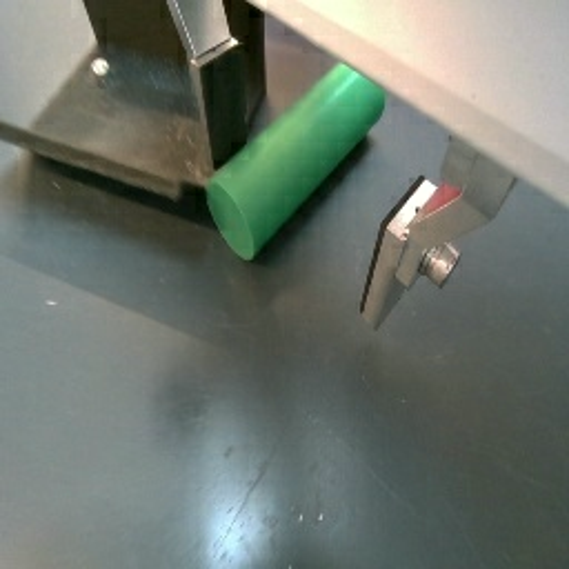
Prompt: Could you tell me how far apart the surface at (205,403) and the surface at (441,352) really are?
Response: ~10.1 cm

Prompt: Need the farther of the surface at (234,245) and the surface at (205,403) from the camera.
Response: the surface at (234,245)

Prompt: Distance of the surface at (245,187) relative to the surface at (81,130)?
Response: ~11.7 cm

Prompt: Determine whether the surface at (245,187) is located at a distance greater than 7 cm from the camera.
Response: yes

